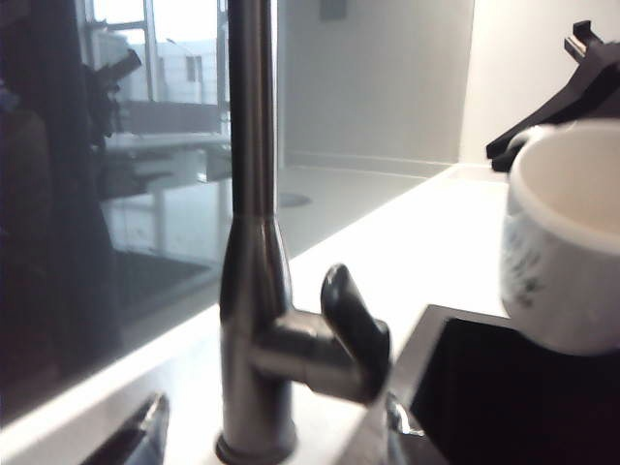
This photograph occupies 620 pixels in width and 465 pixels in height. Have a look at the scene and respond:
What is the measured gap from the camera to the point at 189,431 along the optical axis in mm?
269

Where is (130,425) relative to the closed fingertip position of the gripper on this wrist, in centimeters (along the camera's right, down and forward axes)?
(-2.6, -0.2, -1.2)

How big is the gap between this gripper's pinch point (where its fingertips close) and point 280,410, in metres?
0.161

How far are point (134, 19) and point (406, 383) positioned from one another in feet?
0.965

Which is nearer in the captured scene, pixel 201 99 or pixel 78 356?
pixel 78 356

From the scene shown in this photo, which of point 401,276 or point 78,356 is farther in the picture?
point 401,276

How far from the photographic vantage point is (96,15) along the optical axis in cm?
22.3

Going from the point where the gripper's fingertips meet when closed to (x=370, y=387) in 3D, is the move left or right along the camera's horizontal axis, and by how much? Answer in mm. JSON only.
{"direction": "right", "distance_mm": 34}

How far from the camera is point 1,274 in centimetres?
19.7

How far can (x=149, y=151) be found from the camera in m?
0.266

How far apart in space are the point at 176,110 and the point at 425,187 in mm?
732

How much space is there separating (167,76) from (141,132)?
0.041 metres

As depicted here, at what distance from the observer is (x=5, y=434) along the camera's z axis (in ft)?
0.649

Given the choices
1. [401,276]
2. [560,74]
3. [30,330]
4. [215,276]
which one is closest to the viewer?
[30,330]

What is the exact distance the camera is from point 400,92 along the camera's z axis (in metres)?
0.735

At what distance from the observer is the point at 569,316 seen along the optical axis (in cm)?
21.8

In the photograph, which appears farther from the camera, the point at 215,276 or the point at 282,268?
the point at 215,276

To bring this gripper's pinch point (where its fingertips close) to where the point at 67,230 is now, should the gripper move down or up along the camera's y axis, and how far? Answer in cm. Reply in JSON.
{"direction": "up", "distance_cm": 4.0}

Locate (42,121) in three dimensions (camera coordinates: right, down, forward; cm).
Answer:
(-12.7, -5.2, 20.4)

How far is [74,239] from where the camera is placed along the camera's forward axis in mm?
225

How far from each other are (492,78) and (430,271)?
0.880 meters

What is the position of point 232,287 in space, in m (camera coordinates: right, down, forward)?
(-0.044, 0.028, 0.227)

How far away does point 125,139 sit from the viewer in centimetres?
24.8

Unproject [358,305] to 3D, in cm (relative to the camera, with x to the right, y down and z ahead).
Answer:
(1.6, 2.9, 17.4)

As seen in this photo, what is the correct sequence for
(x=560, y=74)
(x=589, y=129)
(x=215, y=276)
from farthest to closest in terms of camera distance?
(x=560, y=74) → (x=215, y=276) → (x=589, y=129)

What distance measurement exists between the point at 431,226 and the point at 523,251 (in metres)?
0.615

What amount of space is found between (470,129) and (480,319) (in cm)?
97.8
